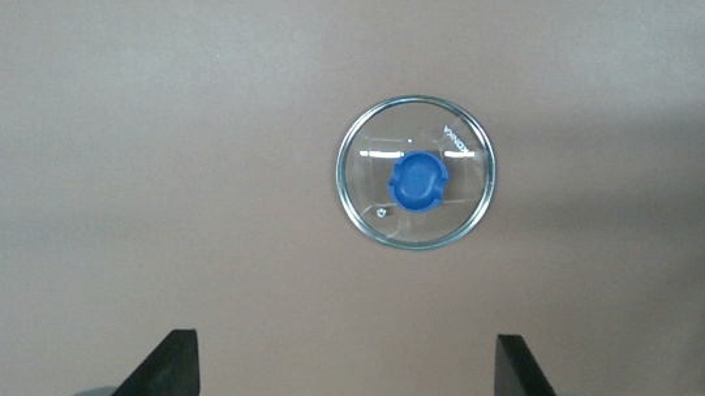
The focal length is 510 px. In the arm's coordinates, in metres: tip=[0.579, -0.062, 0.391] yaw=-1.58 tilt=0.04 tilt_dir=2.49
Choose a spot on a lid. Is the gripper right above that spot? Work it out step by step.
Lid: at (415, 172)
Going straight down, the gripper lands at: (379, 185)
Offset right in the picture ≈ 0.038 m
Offset up in the picture ≈ 0.020 m
Picture right, in the arm's axes = (cos(yaw), sin(yaw)) = (cos(-1.58), sin(-1.58)) = (-0.009, -1.000)
Picture up, in the arm's axes = (-sin(yaw), cos(yaw)) = (1.000, -0.009)
Move = offset right * picture right + offset up * picture up = 0.038 * (-0.009, -1.000) + 0.020 * (1.000, -0.009) = (0.020, -0.038) m
Goal = tip + move = (0.579, -0.062) + (0.020, -0.038) = (0.599, -0.100) m
Distance to move = sqrt(0.020^2 + (-0.038)^2) = 0.043 m
Lined up (within 0.02 m)? 0.043 >= 0.02, so no
